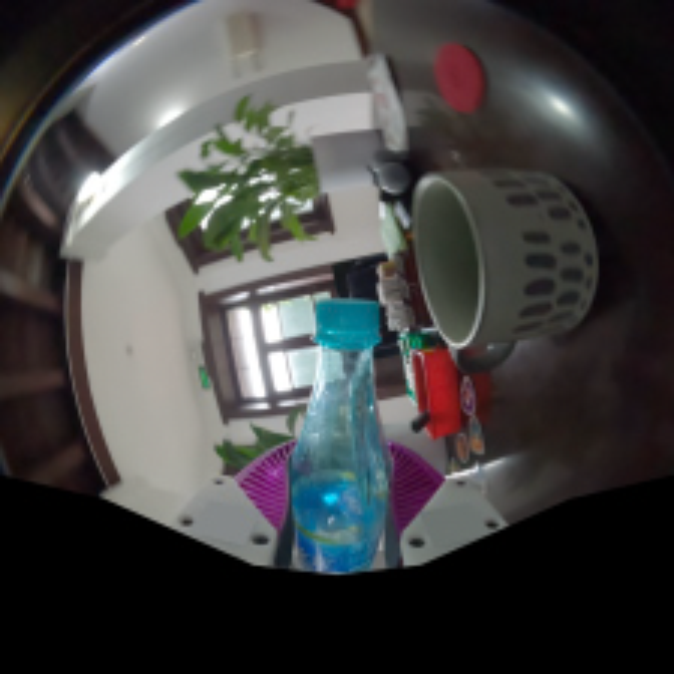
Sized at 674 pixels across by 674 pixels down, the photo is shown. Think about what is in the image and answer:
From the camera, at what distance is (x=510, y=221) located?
0.275 ft

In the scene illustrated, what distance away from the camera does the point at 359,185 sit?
555 millimetres

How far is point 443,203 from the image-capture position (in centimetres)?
13.6

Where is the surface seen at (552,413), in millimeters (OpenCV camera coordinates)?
(180, 66, 157)

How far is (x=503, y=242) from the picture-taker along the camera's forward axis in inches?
3.37

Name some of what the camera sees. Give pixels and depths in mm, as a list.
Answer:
- pale wall [136, 317]: 2466 mm
- plant bright daylight [254, 173]: 543 mm

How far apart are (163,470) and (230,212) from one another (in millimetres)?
3296

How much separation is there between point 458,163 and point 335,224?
3315mm

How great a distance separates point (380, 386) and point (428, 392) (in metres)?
3.379

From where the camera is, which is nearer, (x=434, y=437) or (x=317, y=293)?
(x=434, y=437)

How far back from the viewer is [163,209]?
135.9 cm

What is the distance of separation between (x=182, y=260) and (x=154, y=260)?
509 millimetres

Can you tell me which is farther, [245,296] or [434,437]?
[245,296]

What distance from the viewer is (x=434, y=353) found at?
386mm

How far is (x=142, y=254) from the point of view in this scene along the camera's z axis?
257.2cm

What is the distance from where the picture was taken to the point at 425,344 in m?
0.473

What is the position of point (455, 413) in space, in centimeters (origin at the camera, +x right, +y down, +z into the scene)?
(19.2, 12.8, 38.8)
